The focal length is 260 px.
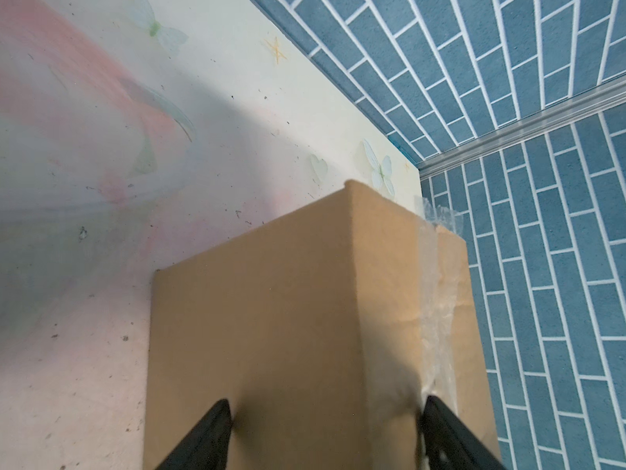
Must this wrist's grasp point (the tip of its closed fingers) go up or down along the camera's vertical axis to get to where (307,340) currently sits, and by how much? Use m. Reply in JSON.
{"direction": "up", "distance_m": 0.029}

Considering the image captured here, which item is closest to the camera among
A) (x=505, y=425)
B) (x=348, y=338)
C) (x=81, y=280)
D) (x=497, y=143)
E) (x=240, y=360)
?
(x=348, y=338)

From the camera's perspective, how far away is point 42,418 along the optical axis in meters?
0.132

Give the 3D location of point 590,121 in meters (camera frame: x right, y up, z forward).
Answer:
(0.548, 0.208, 0.515)

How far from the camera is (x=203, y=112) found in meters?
0.247

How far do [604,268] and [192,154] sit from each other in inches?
26.87

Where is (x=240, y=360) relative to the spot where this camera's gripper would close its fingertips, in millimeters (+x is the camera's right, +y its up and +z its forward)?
(-31, 14, 8)

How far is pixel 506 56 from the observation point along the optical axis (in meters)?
0.439

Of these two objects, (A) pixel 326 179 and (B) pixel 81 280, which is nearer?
(B) pixel 81 280

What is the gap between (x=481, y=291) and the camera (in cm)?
58.5

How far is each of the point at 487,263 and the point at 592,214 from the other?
0.638 feet

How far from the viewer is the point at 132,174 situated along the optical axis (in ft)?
0.634

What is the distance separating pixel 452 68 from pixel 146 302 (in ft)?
1.768

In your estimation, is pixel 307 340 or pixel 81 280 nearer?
pixel 307 340

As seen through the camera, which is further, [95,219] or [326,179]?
[326,179]

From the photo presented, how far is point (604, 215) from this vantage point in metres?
0.470

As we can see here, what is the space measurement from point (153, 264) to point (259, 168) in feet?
0.446

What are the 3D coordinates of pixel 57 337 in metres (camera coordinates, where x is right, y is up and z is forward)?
(-0.138, -0.052, 0.145)

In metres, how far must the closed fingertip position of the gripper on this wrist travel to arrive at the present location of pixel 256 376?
0.026

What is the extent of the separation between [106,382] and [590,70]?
770mm

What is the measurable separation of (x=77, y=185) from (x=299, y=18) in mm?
350

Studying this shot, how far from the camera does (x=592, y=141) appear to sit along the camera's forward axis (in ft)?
1.659

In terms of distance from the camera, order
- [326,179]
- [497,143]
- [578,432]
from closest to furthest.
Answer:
[326,179] → [578,432] → [497,143]

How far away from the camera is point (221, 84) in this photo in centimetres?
27.0

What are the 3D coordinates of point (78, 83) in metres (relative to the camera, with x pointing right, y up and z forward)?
(-0.150, 0.090, 0.185)

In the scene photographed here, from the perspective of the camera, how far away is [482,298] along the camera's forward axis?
578 mm

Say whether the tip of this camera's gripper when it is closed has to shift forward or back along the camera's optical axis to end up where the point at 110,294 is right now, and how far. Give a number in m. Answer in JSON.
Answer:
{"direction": "forward", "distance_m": 0.076}
